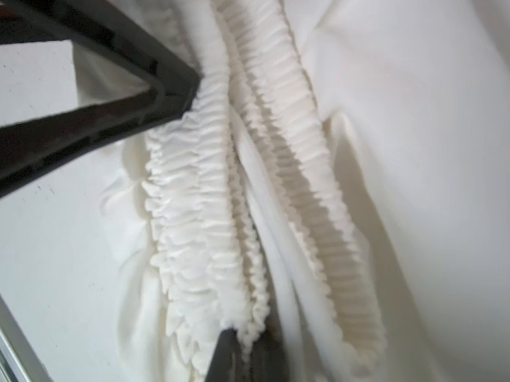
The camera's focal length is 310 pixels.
Q: To get the tool pointing straight at the gathered waistband at (201, 183), which way do I go and by how much, in m?
A: left by 0.012 / up by 0.040
Q: How deep is the gathered waistband at (201, 183) relative to the fingertips, in the gripper's pointing direction, in m? Leave out the unit.
A: 0.025
